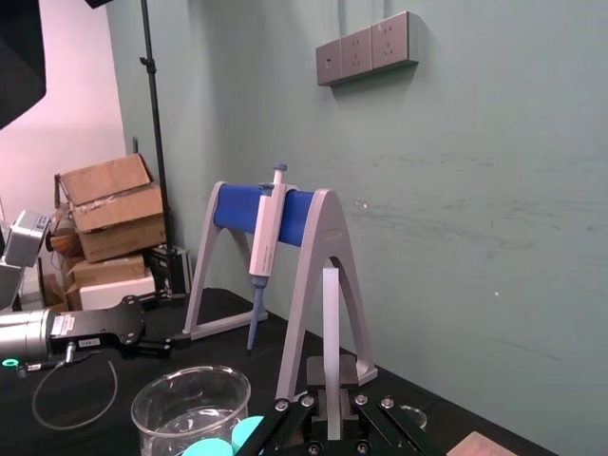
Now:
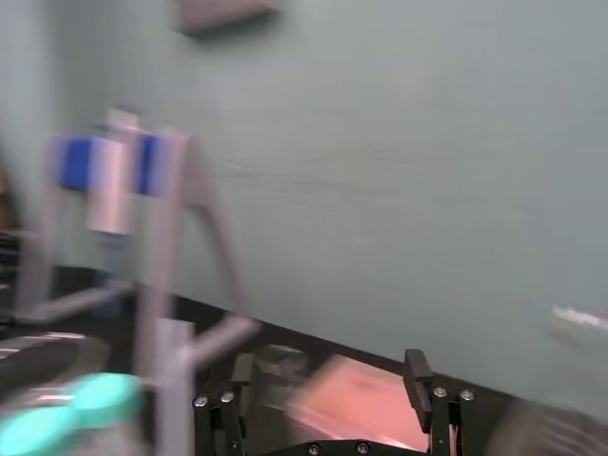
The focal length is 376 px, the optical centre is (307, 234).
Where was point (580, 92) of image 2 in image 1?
out of view
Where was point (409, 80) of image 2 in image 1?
[560, 127]
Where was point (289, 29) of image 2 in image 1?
[425, 79]
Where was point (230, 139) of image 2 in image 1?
[359, 181]
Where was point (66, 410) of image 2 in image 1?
[226, 444]
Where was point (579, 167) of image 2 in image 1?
out of view
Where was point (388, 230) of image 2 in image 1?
[525, 286]
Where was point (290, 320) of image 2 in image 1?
[407, 365]
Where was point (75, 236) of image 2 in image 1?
[216, 257]
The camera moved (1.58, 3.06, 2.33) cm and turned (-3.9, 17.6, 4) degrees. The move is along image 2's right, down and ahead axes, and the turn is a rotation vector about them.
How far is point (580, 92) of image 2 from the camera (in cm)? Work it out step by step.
Same point in image 1: out of view, so can't triangulate
Depth: about 49.4 cm
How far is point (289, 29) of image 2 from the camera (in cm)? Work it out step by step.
Same point in image 1: (425, 79)
Lens distortion: small
With the camera's turn undone = (425, 79) rotated by (3.9, -17.6, -4) degrees = (296, 52)
Disparity in y = 52 - 29 = 23 px
Pixels from centre = 52 - 234 = -182 px
Depth = (focal length * move down - pixels from centre * move ahead) / disparity = (376 * 3.06 - (-182) * 2.33) / 23 = (1150.56 - (-424.06)) / 23 = 1574.62 / 23 = 68.5 cm
